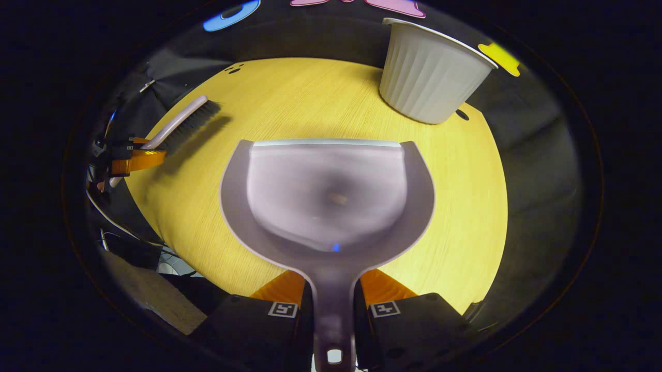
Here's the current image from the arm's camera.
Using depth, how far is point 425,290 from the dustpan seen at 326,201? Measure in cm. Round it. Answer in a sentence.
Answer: The vector from point 425,290 to the dustpan seen at 326,201 has a length of 20 centimeters.
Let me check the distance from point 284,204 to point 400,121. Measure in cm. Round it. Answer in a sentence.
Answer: A string stretched from point 284,204 to point 400,121 would measure 26 centimeters.
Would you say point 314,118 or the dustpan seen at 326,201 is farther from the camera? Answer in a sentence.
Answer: From the camera's viewpoint, the farther of point 314,118 and the dustpan seen at 326,201 is point 314,118.
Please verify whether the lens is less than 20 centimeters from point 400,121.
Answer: no
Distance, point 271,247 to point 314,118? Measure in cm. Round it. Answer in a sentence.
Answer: The 3D distance between point 271,247 and point 314,118 comes to 23 centimeters.
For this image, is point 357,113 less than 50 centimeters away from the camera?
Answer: yes
